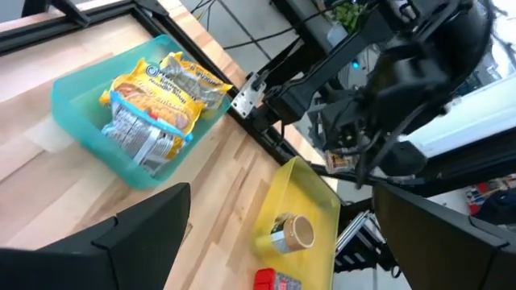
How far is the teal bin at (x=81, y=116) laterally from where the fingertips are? 0.236 meters to the left
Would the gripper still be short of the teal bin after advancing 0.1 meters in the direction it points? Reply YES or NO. YES
